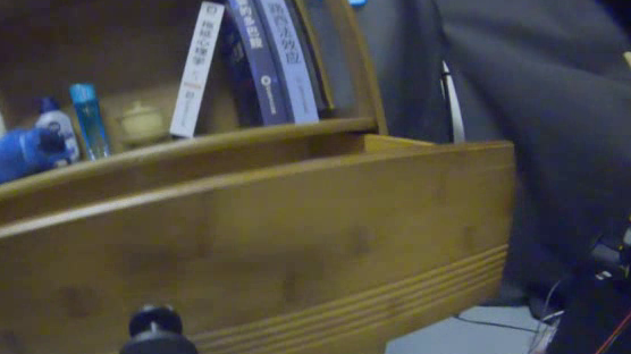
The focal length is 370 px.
1. What depth would a depth sensor at the camera report for the point at (x=412, y=53)? No need to be exact.
Depth: 991 mm.
2. From the camera, how far is the point at (x=128, y=60)? No need to be exact.
It's about 600 mm away.
3. Please tell me the depth of the point at (x=100, y=326) as seen from the camera. No need to be exact.
It's 108 mm away.
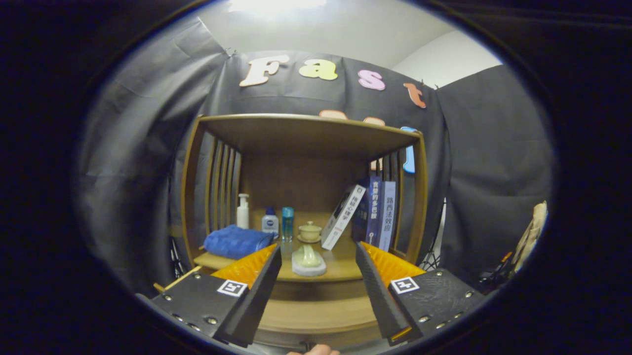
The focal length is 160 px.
4. What depth would a depth sensor at the camera report for the point at (x=444, y=159)? No need to be exact.
Depth: 859 mm.
5. From the camera, how far is the point at (x=399, y=158)? No need to be exact.
It's about 446 mm away.
6. Please tell me the depth of the point at (x=378, y=129) as seen from the camera. No need to be exact.
It's 341 mm away.
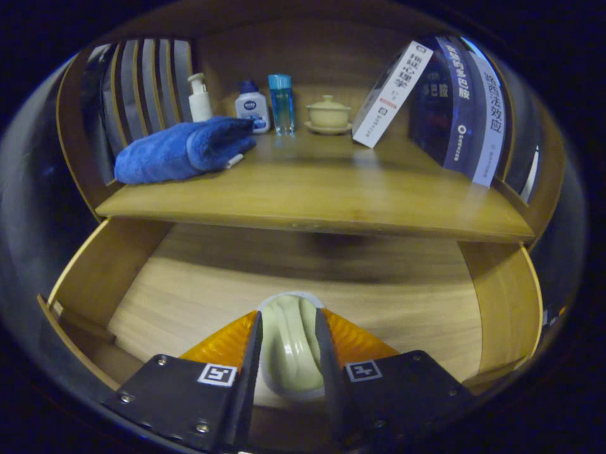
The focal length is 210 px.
7. What depth would a depth sensor at the camera report for the point at (x=359, y=111)? No need to be exact.
Depth: 348 mm.
8. From the camera, how far is the point at (x=377, y=363)? No need to be exact.
It's about 62 mm away.
9. Please tell me the depth of the point at (x=379, y=280) as seen from the camera. No need to be exact.
It's 220 mm away.
